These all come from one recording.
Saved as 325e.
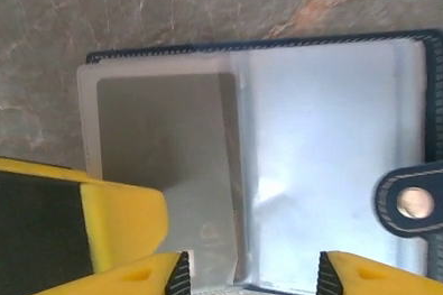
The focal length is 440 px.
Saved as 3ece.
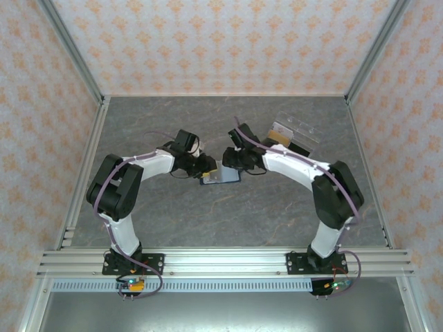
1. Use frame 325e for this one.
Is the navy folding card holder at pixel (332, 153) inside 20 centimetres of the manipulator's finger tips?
yes
